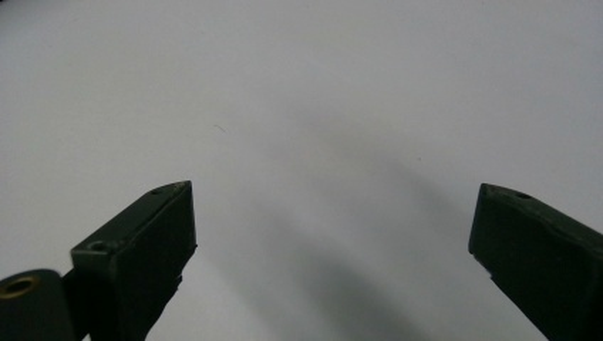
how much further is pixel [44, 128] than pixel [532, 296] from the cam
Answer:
13.6 cm
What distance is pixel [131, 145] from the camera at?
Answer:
19.4 cm
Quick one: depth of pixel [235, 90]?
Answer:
20.8 cm
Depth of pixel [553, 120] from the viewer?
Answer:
17.4 cm
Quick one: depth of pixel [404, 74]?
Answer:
20.1 cm
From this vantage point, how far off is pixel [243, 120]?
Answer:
19.5 cm
